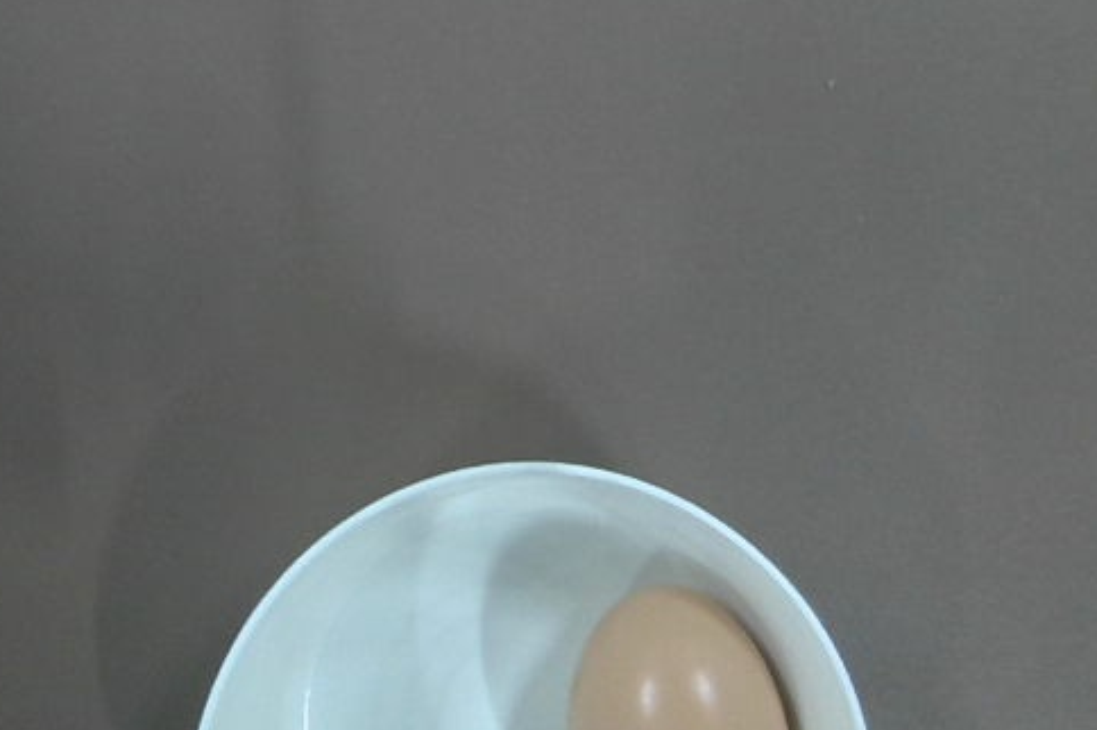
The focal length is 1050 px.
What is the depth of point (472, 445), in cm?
23.4
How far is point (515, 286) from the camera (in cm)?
23.7
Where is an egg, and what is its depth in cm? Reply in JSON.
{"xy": [676, 688], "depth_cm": 20.2}
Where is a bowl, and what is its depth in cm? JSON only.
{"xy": [420, 642], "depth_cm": 22.7}
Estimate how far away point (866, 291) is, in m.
0.241
